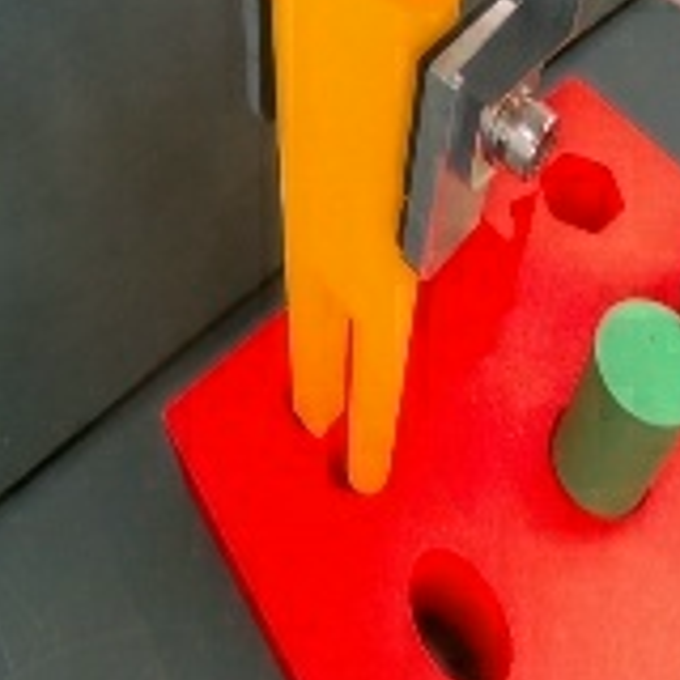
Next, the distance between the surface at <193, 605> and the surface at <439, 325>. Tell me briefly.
Close to 0.128 metres.
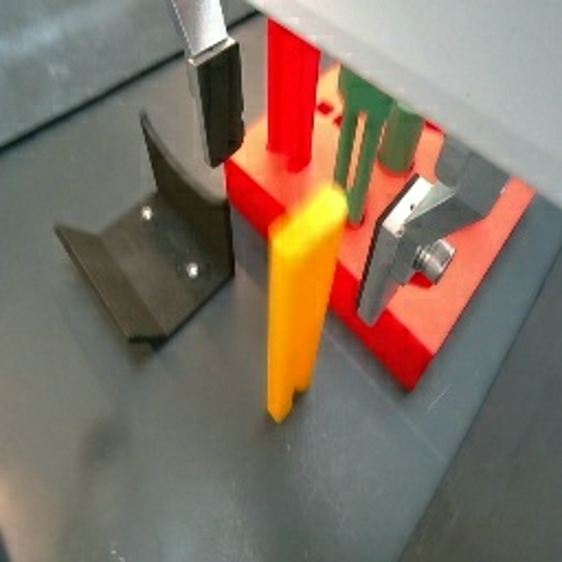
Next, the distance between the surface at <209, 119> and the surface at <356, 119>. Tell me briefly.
Close to 0.143 metres.
